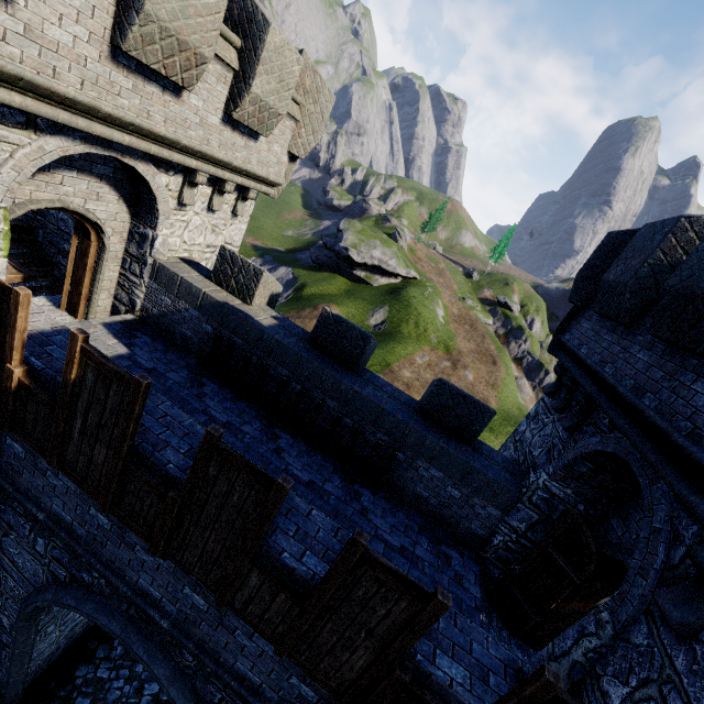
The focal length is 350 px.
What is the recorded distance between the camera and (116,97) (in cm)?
559

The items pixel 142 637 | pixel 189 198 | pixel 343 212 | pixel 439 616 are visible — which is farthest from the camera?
pixel 343 212

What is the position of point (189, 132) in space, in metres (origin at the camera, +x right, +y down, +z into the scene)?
(-3.24, -4.39, 7.04)

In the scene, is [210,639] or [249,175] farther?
[249,175]

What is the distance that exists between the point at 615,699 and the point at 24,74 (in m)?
9.64

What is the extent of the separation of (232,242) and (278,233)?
199 feet

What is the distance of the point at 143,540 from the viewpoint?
4645 millimetres

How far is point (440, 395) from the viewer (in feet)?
24.7

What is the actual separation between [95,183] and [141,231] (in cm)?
130

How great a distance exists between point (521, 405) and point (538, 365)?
13.3 meters

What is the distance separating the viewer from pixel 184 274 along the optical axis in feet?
27.6

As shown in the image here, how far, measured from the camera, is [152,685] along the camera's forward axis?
1083 cm

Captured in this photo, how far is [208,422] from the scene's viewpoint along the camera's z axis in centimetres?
705

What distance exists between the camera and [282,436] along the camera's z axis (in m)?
7.74

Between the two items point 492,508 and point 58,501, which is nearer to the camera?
point 58,501

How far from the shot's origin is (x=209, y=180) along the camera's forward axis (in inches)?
346

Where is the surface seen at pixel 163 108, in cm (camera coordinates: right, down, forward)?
(-339, -438, 633)

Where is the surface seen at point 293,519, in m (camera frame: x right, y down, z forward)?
(-0.80, 2.27, 4.77)

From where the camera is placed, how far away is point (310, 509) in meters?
5.05

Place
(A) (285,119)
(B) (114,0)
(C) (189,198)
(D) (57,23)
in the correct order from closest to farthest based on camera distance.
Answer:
(D) (57,23) → (B) (114,0) → (C) (189,198) → (A) (285,119)

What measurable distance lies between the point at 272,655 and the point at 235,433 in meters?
3.65

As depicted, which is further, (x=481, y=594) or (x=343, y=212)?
(x=343, y=212)

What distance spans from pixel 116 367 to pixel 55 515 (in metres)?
3.57
